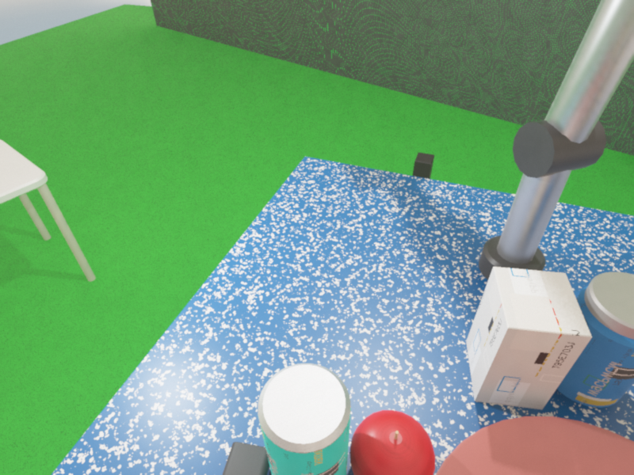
Prompt: How far is the box seen at (525, 337) from where the picture was taken? Answer in cm. Roughly is fine. Tell me briefly.
Response: Somewhere near 34 centimetres.

Prompt: What distance is the surface at (470, 359) from the camera at? Answer in cm. Roughly is fine. Tell me briefly.
Response: Roughly 45 centimetres from the viewpoint.

Prompt: I need the actual distance from the can seen at (305, 421) to the surface at (477, 348), not the on-screen one. Answer in cm. Roughly is fine. Tell me briefly.
Response: Somewhere around 22 centimetres.

Prompt: From the camera's viewpoint, is the can seen at (305, 421) closer in than the surface at (338, 361)? (Y/N)
Response: Y

Prompt: Is the surface at (281, 111) further away from the camera than the surface at (521, 274)? (Y/N)
Response: Y

Prompt: What's the camera depth reading for the surface at (355, 227)? Answer in cm. Roughly is fine. Tell me briefly.
Response: About 63 centimetres from the camera.

Prompt: For this image, determine the depth of the surface at (624, 328). Answer in cm. Roughly is fine. Tell me briefly.
Response: Somewhere near 34 centimetres.

